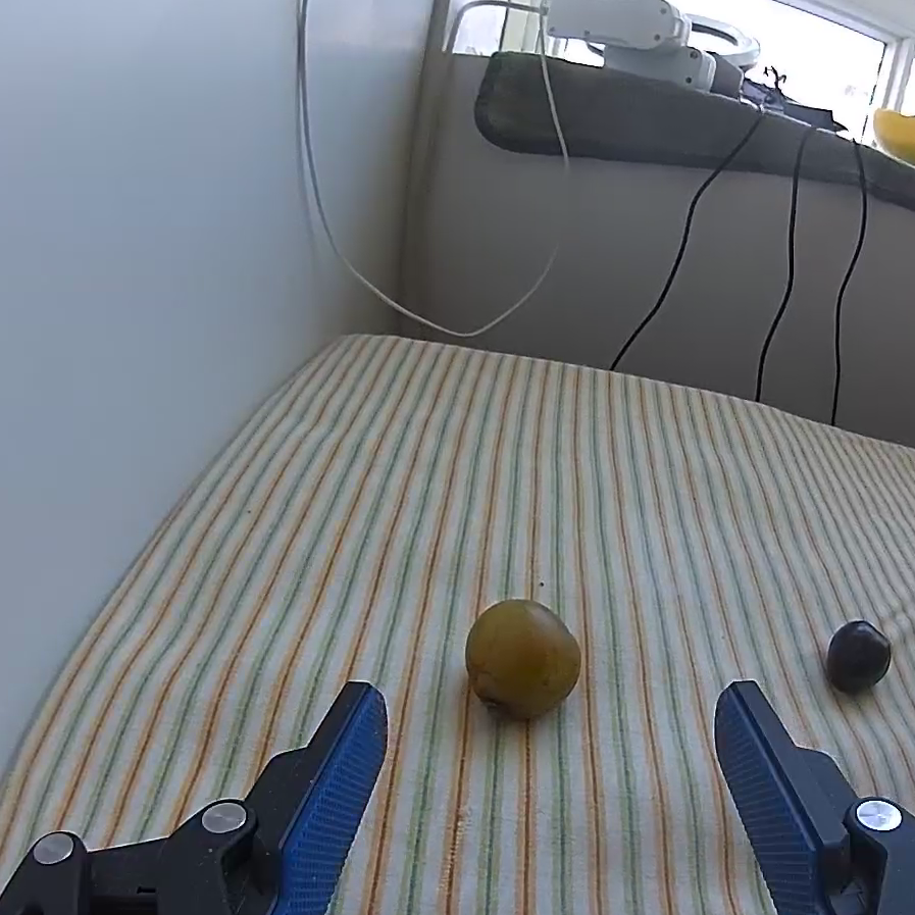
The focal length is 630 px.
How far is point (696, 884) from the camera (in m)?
0.14
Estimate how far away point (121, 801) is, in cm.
12.6
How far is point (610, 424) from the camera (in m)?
0.32
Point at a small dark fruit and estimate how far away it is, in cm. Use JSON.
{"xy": [861, 655], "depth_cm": 20.2}
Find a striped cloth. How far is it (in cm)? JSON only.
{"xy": [563, 485], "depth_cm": 27.3}
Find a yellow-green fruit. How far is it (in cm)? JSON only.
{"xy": [521, 672], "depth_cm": 16.8}
